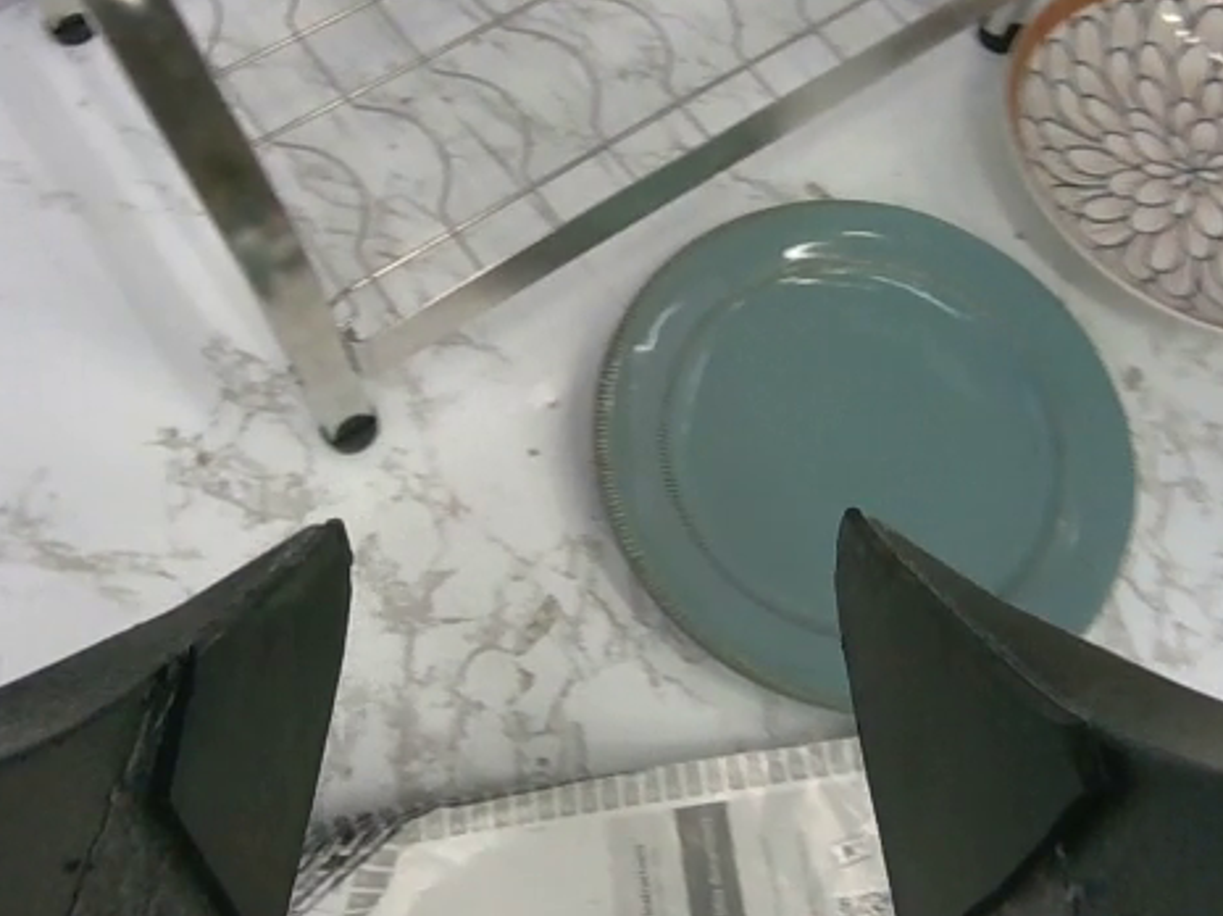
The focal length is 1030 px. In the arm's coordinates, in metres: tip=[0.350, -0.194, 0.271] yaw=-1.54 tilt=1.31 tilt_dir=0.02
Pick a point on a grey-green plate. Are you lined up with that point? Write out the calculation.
Grey-green plate: at (829, 359)
Where the gripper would land if lowered vertically: (587, 759)
Error right in the picture ≈ 0.106 m
Error up in the picture ≈ 0.165 m
Picture right, in the arm's axes = (cos(yaw), sin(yaw)) = (cos(-1.54), sin(-1.54)) = (0.031, -1.000)
Picture up, in the arm's axes = (-sin(yaw), cos(yaw)) = (1.000, 0.031)
Move = error right × picture right + error up × picture up = 0.106 × (0.031, -1.000) + 0.165 × (1.000, 0.031) = (0.168, -0.101) m
Target = tip + move = (0.350, -0.194) + (0.168, -0.101) = (0.518, -0.295) m
Length of the move = √(0.168² + (-0.101)²) = 0.196 m
Lined up (within 0.02 m)? 0.196 ≥ 0.02, so no
